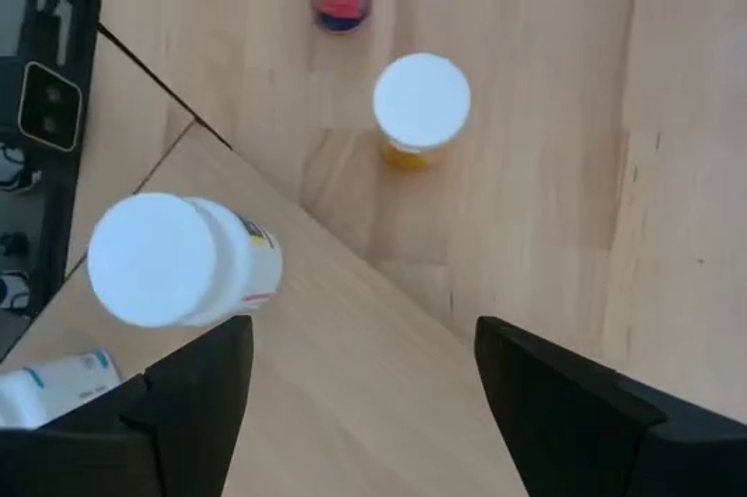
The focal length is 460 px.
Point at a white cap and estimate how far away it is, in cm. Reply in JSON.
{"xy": [421, 93], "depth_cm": 21.0}
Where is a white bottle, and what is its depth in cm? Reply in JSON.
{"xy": [184, 261], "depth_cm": 14.2}
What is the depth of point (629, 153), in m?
0.263
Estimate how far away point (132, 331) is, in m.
0.241
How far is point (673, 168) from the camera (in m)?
0.260
